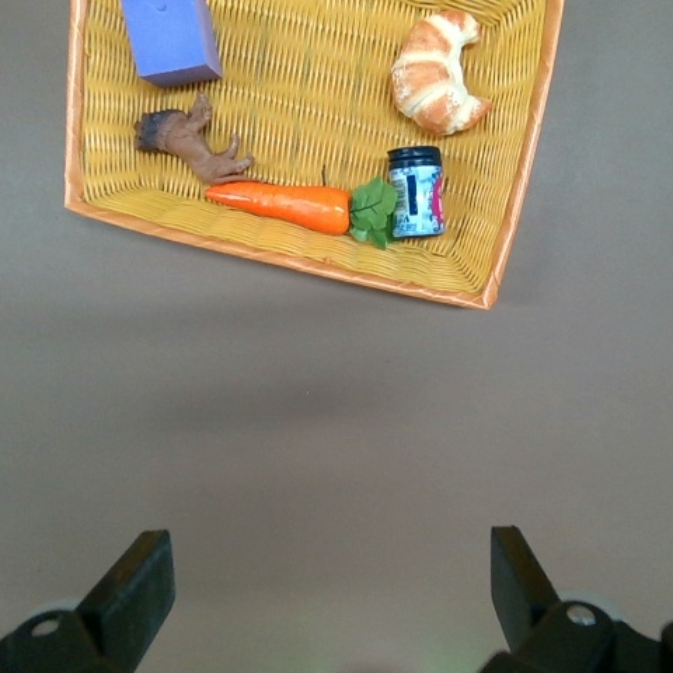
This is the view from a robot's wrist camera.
In the wrist camera image, the vertical offset of the croissant from the gripper's pointing line is 228 mm up.
Pointing the fingers straight at the tray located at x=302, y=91 calls for a shift of 48 mm left and 248 mm up.
Pointing the fingers straight at the purple cube calls for a shift of 148 mm left and 277 mm up.
Measured at the fingertips, my distance to the carrot is 377 mm.
